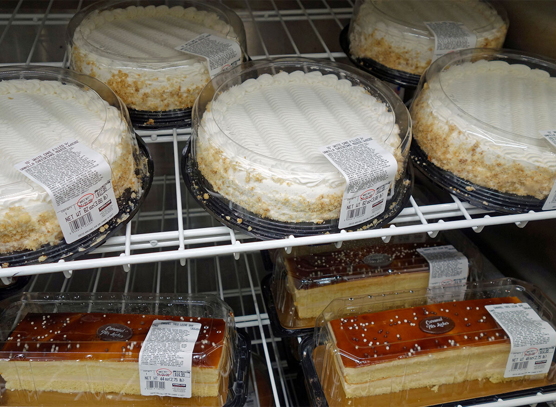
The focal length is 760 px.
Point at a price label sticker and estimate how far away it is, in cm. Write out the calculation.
Pixel: (74, 186)
Edges: (48, 149), (102, 225)
Size in the image = √((102 − 48)² + (225 − 149)²) = 93 px
Actual size ≈ 10.6 cm
Depth = focal length × actual size / size in the image = 760 × 10.6 / 93 = 86.6 cm
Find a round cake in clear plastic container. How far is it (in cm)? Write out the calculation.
Pixel: (287, 143)
Edges: (183, 168), (407, 116)
Size in the image = √((407 − 183)² + (168 − 116)²) = 230 px
Actual size ≈ 29.4 cm
Depth = focal length × actual size / size in the image = 760 × 29.4 / 230 = 97.1 cm
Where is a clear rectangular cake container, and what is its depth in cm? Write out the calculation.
Pixel: (350, 274)
Edges: (263, 297), (472, 244)
Size in the image = √((472 − 263)² + (297 − 244)²) = 216 px
Actual size ≈ 32.9 cm
Depth = focal length × actual size / size in the image = 760 × 32.9 / 216 = 115.8 cm
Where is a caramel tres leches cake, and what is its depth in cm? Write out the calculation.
Pixel: (420, 347)
Edges: (333, 357), (508, 338)
Size in the image = √((508 − 333)² + (357 − 338)²) = 176 px
Actual size ≈ 24.1 cm
Depth = focal length × actual size / size in the image = 760 × 24.1 / 176 = 104.1 cm
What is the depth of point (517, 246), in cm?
124.2
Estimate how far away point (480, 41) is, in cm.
117.8
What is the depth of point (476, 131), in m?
0.985
